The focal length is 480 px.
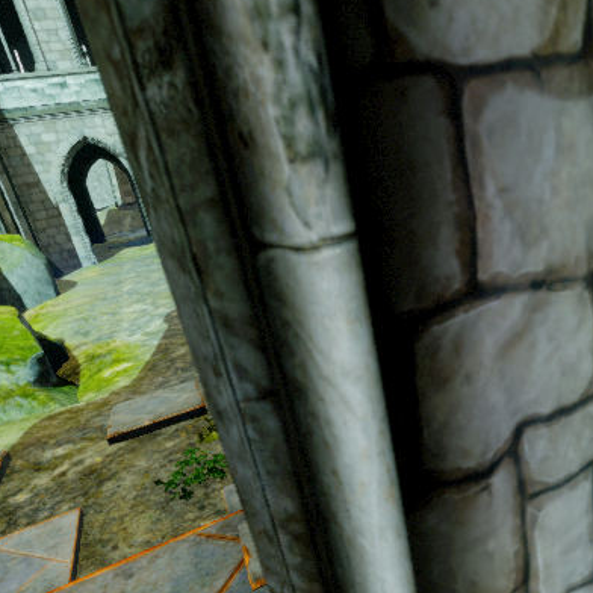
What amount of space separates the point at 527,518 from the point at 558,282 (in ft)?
1.06

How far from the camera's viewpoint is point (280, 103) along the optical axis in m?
0.36

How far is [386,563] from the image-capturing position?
0.47m

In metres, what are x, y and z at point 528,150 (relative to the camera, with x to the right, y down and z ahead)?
(0.23, -0.14, 0.47)

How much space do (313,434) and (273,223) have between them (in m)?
0.21

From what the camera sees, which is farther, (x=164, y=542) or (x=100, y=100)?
(x=100, y=100)

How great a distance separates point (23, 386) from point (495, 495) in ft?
26.4

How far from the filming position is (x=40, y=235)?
70.2 feet

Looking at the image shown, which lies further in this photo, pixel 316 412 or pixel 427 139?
pixel 316 412

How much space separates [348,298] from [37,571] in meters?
4.08

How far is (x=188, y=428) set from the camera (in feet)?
17.2

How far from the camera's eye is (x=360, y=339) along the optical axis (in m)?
0.41

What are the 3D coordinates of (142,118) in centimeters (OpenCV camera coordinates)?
(-12, -14, 45)

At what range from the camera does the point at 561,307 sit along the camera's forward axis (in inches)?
20.6

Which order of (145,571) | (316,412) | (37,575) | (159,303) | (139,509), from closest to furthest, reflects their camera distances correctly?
(316,412)
(145,571)
(37,575)
(139,509)
(159,303)

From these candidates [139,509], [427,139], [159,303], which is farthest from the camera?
[159,303]

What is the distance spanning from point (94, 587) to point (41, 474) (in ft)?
7.72

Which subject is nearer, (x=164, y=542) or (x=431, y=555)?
(x=431, y=555)

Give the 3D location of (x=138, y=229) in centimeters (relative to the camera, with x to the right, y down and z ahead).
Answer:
(-1185, -490, 4078)

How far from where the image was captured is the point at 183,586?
2800 mm

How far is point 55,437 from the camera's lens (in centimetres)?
585

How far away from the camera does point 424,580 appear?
542 millimetres

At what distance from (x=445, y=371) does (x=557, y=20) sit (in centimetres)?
35
